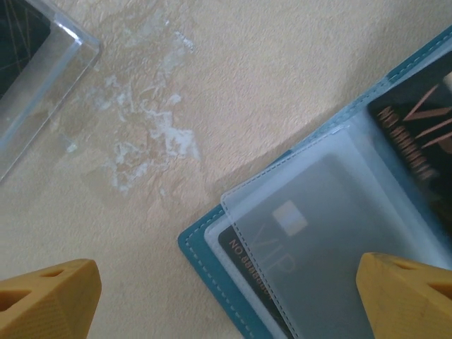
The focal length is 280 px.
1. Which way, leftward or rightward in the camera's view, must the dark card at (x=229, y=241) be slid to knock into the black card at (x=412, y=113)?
rightward
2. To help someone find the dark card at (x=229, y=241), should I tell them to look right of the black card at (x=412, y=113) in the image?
no
